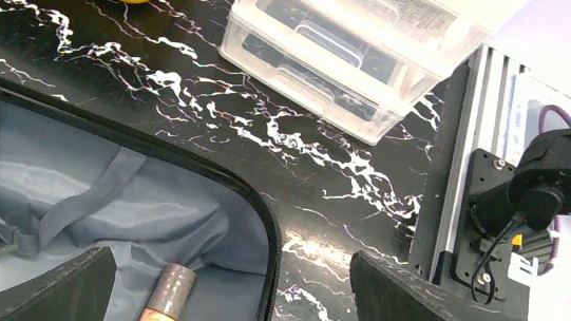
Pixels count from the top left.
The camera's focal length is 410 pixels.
> Which side of the frame, right or left, is free of the grey cap at x=175, y=282?
right
> Moving the grey cap at x=175, y=282 the greatest distance sideways to touch a side border, which border, right or left, would it touch?
right
